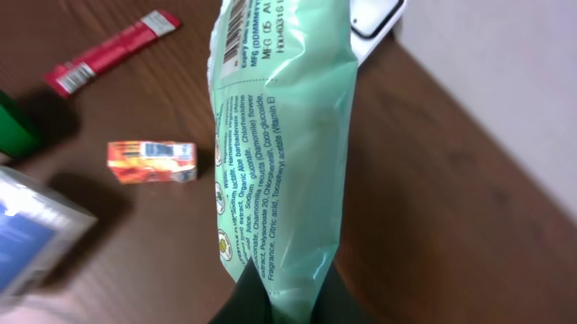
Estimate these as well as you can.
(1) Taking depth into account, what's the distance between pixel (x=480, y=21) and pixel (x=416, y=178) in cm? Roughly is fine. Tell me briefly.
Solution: 22 centimeters or so.
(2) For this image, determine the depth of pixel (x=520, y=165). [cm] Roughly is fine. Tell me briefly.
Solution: Close to 47 centimeters.
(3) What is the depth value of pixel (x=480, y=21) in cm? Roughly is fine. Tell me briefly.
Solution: About 38 centimeters from the camera.
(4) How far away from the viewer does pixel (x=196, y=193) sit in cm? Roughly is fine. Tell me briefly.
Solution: Close to 31 centimeters.
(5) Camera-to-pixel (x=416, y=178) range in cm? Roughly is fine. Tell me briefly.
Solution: Approximately 40 centimeters.
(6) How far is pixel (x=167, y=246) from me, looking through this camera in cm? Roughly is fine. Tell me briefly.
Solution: Looks like 29 centimeters.
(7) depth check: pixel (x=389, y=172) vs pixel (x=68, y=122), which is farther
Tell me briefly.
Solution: Pixel (x=389, y=172) is the more distant one.
